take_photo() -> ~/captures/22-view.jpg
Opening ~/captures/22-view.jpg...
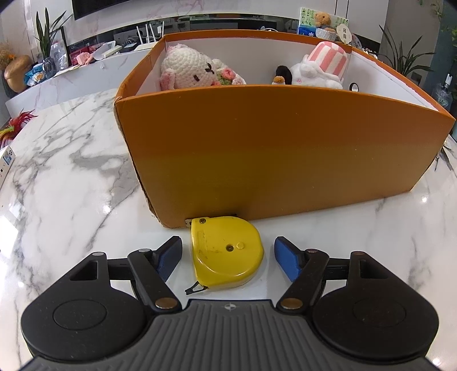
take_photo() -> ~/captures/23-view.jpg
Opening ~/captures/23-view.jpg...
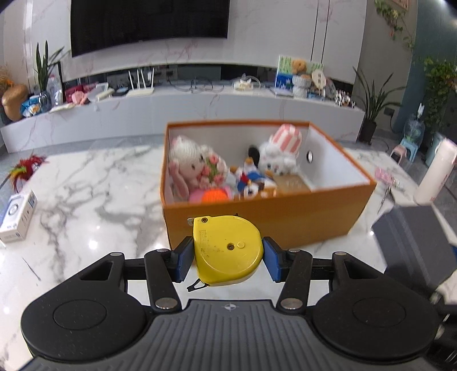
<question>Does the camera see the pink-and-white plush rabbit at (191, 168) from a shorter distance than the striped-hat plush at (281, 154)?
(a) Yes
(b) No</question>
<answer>a</answer>
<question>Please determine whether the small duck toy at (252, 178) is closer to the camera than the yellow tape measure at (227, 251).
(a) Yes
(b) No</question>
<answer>b</answer>
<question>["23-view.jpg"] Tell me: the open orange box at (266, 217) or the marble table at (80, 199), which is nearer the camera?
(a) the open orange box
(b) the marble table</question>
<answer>a</answer>
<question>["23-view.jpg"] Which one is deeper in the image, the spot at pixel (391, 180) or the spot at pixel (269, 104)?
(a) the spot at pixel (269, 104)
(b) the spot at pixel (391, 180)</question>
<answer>a</answer>
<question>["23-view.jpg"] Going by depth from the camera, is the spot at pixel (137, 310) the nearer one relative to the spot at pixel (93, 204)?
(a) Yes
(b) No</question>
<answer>a</answer>
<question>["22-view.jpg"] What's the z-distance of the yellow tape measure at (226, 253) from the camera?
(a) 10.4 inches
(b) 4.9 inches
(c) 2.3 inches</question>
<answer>b</answer>
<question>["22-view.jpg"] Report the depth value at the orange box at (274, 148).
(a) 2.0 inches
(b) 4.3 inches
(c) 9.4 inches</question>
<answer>b</answer>
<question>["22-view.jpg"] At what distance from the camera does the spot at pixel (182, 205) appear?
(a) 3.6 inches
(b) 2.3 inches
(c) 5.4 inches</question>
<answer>c</answer>
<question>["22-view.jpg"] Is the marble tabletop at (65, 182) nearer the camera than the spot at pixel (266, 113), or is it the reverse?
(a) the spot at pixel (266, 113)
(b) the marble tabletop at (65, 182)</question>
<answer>a</answer>
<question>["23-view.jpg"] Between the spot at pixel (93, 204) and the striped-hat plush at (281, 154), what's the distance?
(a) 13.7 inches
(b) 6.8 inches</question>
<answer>a</answer>
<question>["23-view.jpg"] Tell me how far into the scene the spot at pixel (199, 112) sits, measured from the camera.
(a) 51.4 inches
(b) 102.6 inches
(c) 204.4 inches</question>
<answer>a</answer>
